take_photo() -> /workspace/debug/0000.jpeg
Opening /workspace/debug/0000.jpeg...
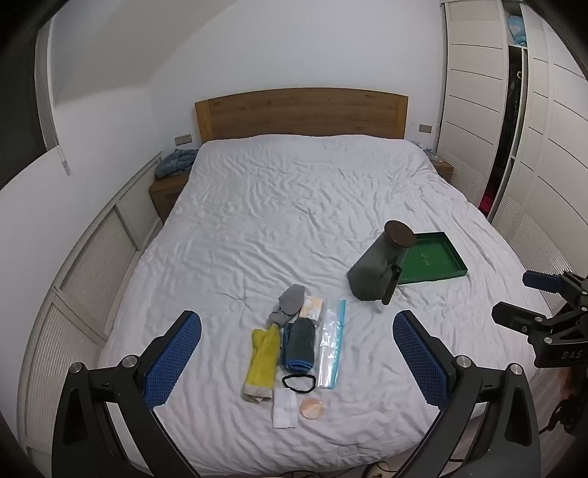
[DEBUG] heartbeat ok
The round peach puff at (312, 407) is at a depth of 39 centimeters.
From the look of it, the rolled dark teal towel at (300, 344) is 47 centimeters from the camera.
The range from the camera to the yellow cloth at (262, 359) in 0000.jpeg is 47 centimeters.
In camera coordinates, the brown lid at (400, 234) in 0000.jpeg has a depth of 49 centimeters.
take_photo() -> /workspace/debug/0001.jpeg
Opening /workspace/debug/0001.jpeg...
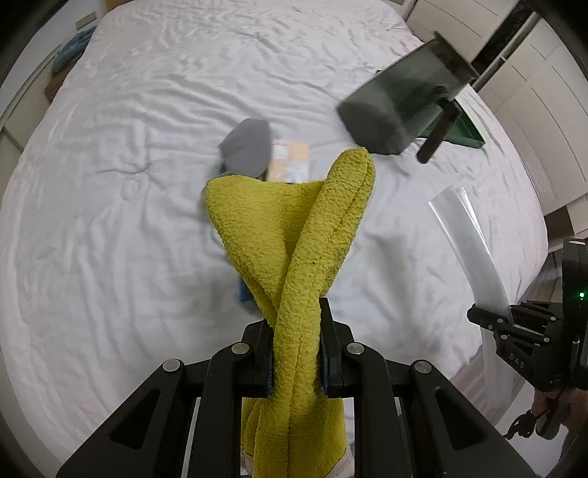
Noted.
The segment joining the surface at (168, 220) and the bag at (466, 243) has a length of 31 centimeters.
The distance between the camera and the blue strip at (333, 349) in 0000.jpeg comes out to 49 centimeters.
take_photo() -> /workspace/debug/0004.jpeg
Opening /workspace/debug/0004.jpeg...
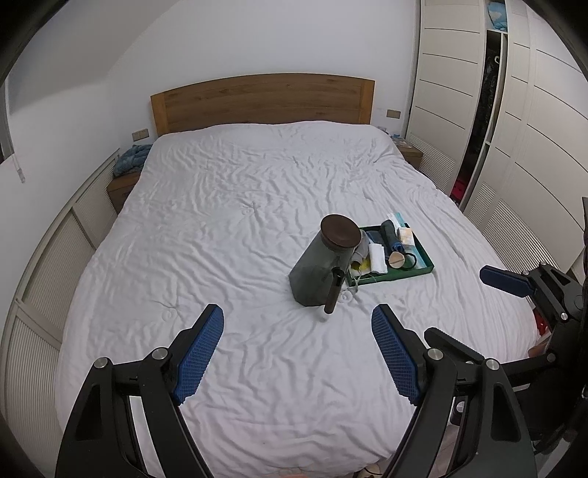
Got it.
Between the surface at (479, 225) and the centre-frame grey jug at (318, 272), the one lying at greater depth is the surface at (479, 225).
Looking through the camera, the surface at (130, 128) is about 132 centimeters away.
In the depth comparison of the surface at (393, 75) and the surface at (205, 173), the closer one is the surface at (205, 173).
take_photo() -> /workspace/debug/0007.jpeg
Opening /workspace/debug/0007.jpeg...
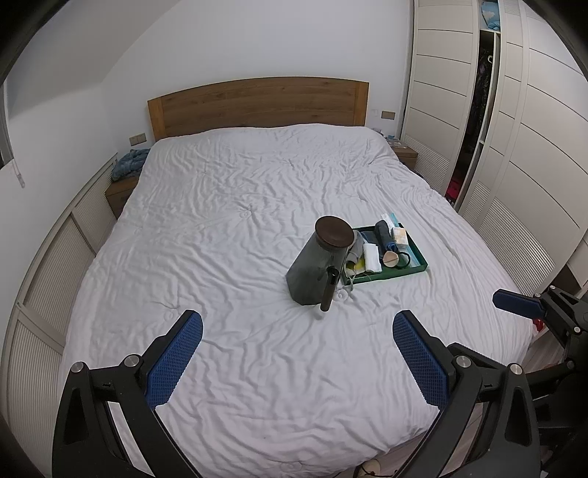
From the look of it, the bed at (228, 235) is 74 centimeters from the camera.
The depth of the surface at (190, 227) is 77 centimeters.
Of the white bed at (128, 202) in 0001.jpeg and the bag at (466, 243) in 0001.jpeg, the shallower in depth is the bag.
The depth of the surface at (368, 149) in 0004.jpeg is 122 centimeters.
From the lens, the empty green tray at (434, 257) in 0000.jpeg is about 70 centimeters away.
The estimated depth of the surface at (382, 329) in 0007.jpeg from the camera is 50 centimeters.
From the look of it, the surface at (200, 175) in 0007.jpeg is 106 centimeters from the camera.
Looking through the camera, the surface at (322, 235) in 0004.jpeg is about 42 centimeters away.
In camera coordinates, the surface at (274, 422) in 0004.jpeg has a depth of 34 centimeters.
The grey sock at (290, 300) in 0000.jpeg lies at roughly 58 centimeters from the camera.
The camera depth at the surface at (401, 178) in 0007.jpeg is 106 centimeters.
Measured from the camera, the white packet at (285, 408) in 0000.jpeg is 39 centimeters away.
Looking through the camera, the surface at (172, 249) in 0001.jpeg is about 22 centimeters away.
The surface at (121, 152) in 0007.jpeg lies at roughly 143 centimeters from the camera.
